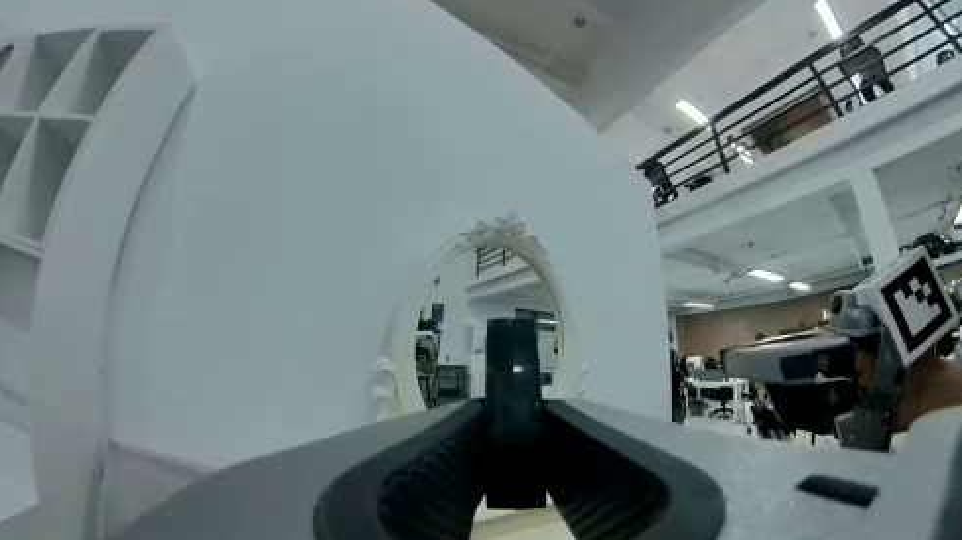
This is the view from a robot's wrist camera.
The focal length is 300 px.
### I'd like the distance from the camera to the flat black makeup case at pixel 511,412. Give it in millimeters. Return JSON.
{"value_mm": 101}

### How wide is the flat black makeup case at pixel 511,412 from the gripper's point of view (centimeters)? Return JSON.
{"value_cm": 1.9}

